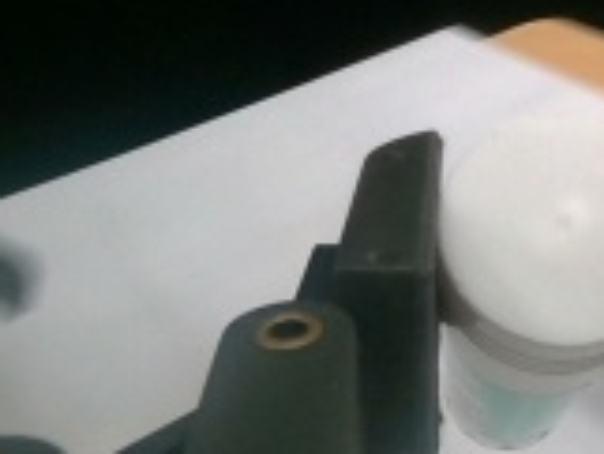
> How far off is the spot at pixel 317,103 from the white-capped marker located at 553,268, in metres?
About 0.493 m apart.
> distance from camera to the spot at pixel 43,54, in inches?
Close to 45.4 in.
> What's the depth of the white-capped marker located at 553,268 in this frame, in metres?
Around 0.082 m.
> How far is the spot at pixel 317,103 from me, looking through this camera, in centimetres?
Roughly 56.7 cm.
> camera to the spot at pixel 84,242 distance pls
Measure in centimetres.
Depth: 48.4 cm.
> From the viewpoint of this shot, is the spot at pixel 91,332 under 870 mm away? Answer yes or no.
Yes.
